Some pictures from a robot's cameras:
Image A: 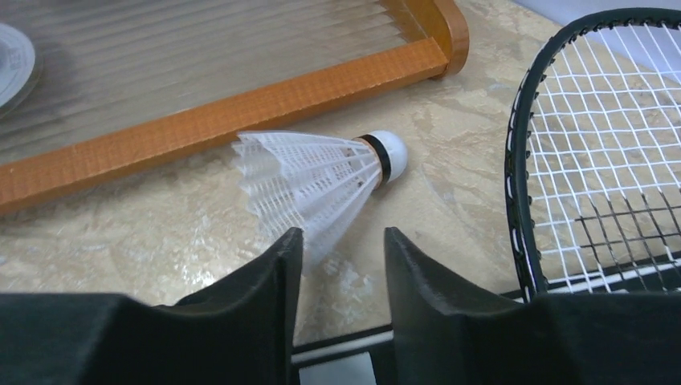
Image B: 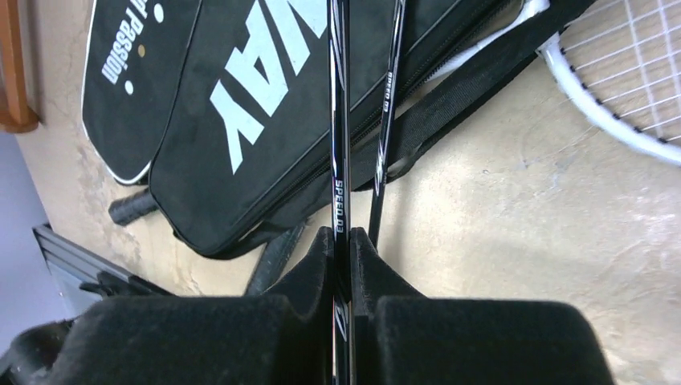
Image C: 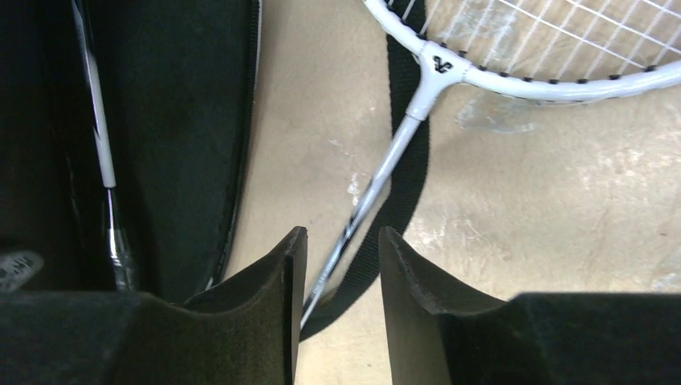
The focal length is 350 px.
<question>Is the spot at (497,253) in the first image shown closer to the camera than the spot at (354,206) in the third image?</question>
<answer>yes</answer>
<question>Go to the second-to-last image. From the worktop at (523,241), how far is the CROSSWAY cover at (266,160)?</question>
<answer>166 mm</answer>
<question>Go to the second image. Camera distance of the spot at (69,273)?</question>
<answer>577 mm</answer>
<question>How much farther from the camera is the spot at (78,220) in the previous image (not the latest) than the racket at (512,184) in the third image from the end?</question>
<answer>374 mm</answer>
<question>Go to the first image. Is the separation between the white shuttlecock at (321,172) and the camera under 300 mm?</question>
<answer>yes</answer>
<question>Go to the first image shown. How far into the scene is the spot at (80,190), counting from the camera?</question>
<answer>159 mm</answer>
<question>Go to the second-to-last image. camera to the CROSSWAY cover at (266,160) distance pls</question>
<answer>233 mm</answer>
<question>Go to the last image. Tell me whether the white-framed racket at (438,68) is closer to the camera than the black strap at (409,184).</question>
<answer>yes</answer>
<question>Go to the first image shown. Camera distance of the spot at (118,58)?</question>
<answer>201 mm</answer>
